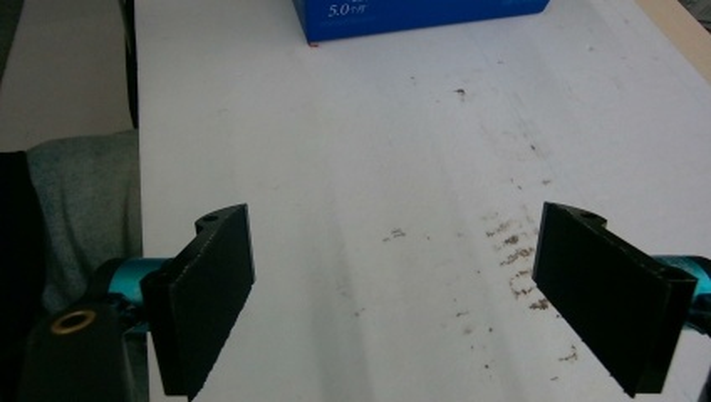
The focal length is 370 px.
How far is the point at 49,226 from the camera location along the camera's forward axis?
0.327m

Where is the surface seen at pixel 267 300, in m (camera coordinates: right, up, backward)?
(-0.054, -0.061, -0.223)

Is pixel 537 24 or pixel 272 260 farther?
pixel 537 24

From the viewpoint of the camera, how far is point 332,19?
30.5 centimetres

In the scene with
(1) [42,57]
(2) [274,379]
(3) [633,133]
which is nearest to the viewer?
(2) [274,379]

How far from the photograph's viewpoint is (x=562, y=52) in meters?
0.344

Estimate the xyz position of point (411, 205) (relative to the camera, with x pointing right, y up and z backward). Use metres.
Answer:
(0.040, -0.003, -0.260)

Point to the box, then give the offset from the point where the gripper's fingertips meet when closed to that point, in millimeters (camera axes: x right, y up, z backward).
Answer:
[420, 17], offset (50, 172, -216)

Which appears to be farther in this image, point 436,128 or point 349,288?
point 436,128

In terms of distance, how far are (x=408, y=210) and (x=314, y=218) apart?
6.6 centimetres

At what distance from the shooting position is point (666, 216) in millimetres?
274

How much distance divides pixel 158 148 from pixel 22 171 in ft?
0.609

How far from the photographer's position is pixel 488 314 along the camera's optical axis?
0.230 metres

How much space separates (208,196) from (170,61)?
0.441 ft

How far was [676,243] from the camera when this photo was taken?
0.865ft

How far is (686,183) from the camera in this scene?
28.9cm

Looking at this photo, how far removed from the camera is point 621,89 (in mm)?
329

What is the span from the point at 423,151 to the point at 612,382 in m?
0.191
